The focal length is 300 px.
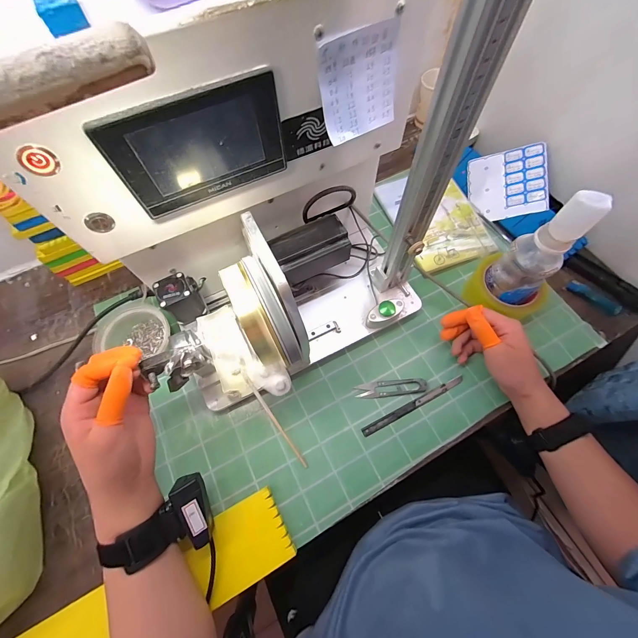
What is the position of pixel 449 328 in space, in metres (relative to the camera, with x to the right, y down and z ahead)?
(0.184, 0.013, 0.417)

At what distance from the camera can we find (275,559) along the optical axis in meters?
0.340

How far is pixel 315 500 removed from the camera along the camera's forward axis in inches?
14.75

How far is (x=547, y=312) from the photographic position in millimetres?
464

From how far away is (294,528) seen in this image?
1.185ft

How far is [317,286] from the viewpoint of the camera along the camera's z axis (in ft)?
1.548

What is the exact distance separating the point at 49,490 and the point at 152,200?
0.404m

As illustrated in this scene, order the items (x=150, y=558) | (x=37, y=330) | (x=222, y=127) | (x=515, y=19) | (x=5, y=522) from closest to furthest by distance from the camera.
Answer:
(x=515, y=19)
(x=222, y=127)
(x=150, y=558)
(x=5, y=522)
(x=37, y=330)

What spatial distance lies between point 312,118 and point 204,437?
40.2cm

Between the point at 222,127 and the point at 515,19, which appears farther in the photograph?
the point at 222,127

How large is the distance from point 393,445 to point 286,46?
16.79 inches

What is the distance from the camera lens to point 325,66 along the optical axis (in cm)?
23.6

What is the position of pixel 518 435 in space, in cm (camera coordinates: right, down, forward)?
(26.8, 15.7, 39.8)

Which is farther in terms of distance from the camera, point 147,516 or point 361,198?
point 361,198

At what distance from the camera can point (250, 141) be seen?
0.253 metres

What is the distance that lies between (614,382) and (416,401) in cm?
33.3

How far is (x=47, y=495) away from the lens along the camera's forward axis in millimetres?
381

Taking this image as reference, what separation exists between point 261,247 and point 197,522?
0.299 metres

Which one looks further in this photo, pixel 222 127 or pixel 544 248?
pixel 544 248

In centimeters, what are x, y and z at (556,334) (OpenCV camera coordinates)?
(36.0, 2.3, 44.9)

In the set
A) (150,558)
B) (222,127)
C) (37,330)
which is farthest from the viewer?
(37,330)

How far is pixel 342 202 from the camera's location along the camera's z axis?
0.436 meters

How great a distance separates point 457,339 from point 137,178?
0.417 m
